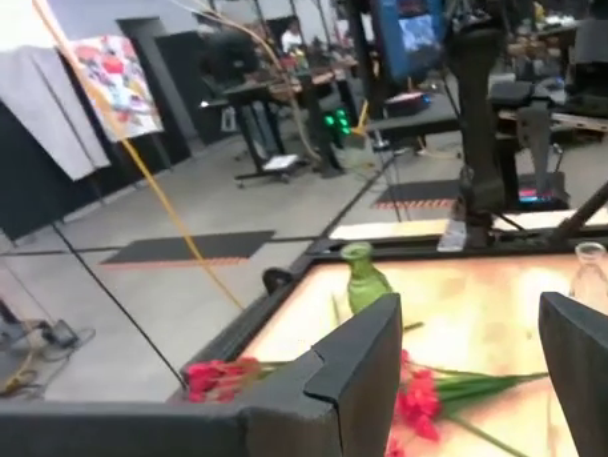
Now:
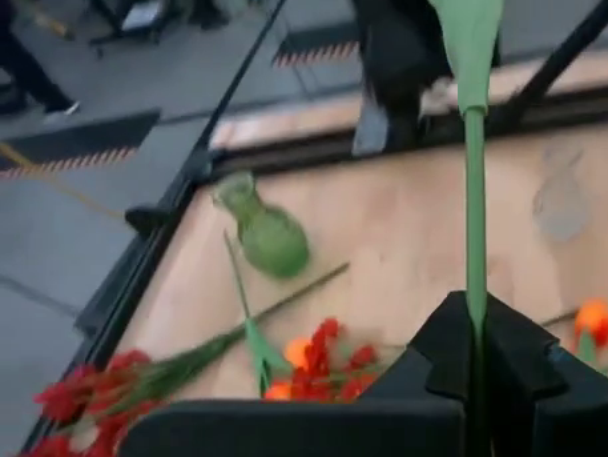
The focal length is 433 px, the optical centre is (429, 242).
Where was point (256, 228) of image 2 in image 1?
[363, 281]
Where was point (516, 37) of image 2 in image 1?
hidden
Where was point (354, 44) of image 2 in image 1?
[442, 200]
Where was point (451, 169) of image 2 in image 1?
[510, 271]
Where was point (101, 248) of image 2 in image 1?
[197, 332]
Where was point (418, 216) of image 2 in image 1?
[480, 298]
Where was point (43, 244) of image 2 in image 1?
[153, 322]
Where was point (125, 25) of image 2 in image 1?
[266, 167]
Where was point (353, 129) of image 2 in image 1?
[438, 238]
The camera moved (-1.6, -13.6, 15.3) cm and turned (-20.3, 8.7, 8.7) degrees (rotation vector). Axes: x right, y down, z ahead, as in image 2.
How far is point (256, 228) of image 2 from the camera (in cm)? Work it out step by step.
Same point in image 1: (363, 281)
Lens distortion: small
Without the rotation = (363, 281) rotated by (20.3, -8.7, -8.7) degrees = (285, 139)
Shift in y = 139 - 228 = -89 px
Pixels from centre = 139 - 242 = -103 px
Depth = (focal length * move down - pixels from centre * move ahead) / shift = (433 * (-13.6) - (-103) * 15.3) / (-89) = (-5888.8 - (-1575.9)) / (-89) = -4312.9 / (-89) = 48.5 cm
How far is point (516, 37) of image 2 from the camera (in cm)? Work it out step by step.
Same point in image 1: hidden, so can't triangulate
Depth by eye ≈ 246.0 cm
